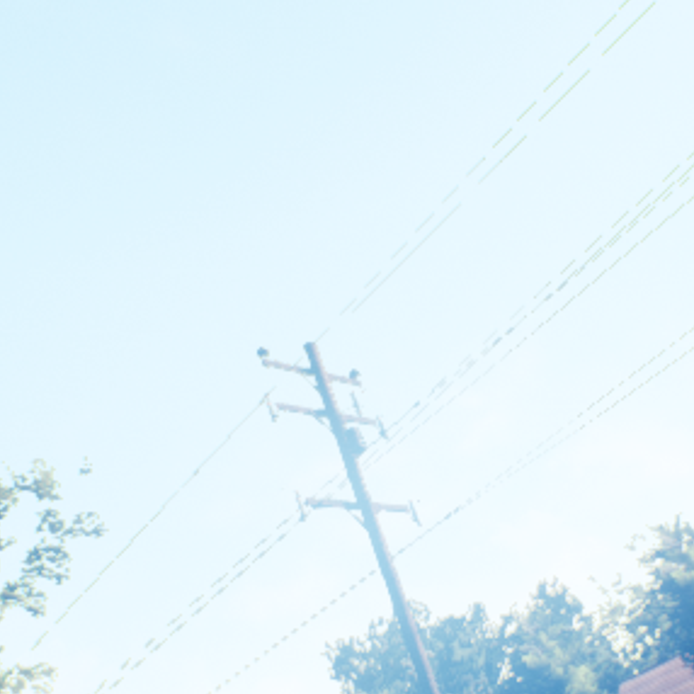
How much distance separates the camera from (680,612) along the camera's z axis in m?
22.0

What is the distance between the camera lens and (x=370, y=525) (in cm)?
1124

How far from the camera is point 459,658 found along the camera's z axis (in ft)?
109

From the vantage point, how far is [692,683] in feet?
90.2

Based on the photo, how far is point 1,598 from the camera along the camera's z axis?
2726 cm
